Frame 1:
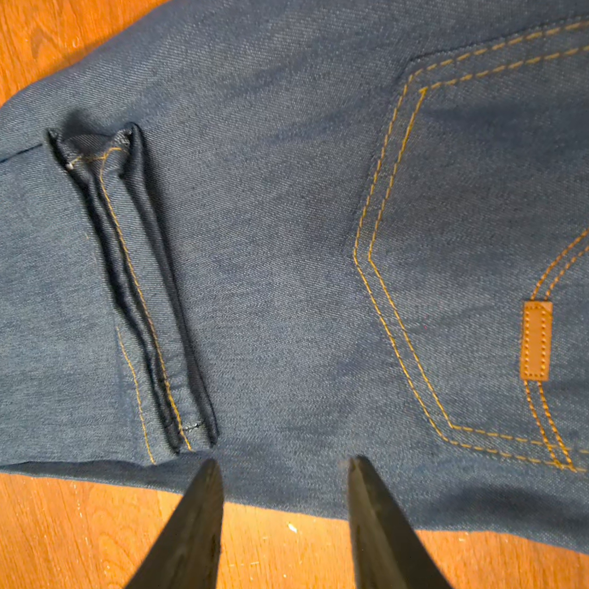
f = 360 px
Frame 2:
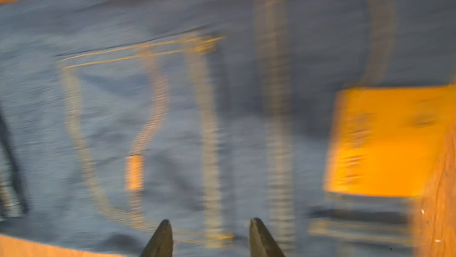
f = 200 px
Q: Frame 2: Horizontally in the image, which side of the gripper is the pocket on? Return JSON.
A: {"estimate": "left"}
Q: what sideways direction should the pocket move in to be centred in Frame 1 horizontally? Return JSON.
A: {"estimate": "left"}
